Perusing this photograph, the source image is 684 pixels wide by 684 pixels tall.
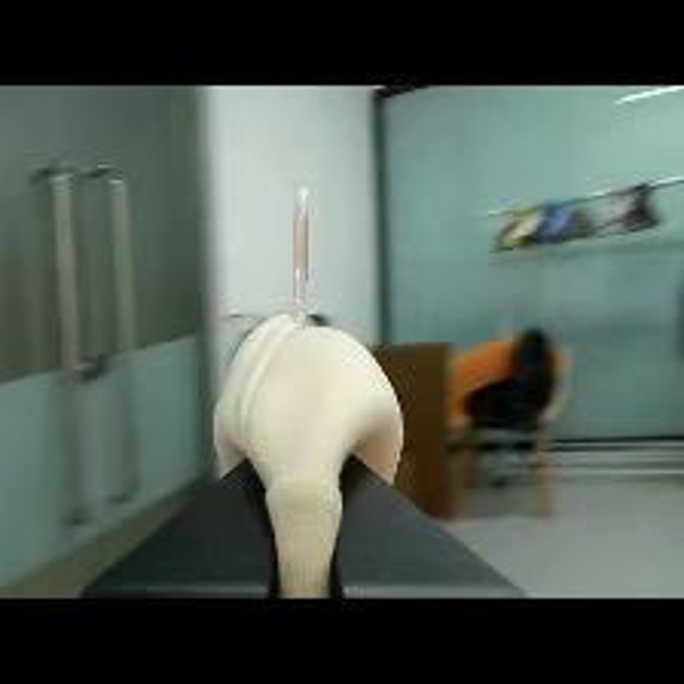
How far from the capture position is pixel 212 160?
2.070 m

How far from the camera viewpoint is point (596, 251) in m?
2.578
